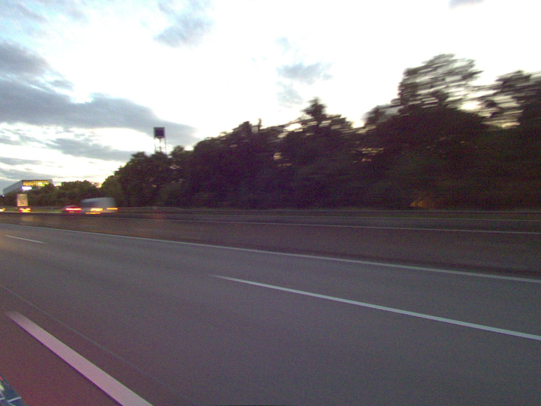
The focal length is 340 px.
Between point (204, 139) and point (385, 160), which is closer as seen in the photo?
point (385, 160)

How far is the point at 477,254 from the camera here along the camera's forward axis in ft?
25.7

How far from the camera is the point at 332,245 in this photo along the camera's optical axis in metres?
10.1

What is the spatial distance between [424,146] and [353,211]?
10.5 m

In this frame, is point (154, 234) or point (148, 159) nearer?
point (154, 234)

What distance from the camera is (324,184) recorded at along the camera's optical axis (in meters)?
37.9

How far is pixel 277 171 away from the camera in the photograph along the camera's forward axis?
4383 centimetres

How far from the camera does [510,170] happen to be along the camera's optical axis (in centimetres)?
2818

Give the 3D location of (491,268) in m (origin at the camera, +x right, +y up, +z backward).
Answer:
(4.76, -1.37, -7.53)

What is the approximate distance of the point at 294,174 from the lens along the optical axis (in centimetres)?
4409

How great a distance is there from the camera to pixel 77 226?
72.1 feet

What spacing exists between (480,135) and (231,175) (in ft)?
110

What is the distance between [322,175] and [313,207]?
3676mm

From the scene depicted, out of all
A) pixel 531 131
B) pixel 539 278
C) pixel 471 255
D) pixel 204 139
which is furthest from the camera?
pixel 204 139

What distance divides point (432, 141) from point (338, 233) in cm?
3100

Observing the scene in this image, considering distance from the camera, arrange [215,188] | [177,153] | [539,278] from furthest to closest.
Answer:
[177,153], [215,188], [539,278]

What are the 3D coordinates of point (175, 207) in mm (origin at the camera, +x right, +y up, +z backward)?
(-16530, -774, -57755)

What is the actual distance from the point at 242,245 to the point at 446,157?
31004 millimetres

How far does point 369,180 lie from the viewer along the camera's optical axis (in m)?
38.8

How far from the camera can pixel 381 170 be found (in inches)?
1539

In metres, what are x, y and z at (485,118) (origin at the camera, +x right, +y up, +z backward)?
(20.40, 7.81, -33.08)

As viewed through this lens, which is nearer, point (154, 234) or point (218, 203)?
point (154, 234)

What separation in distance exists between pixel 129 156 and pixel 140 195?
341 inches
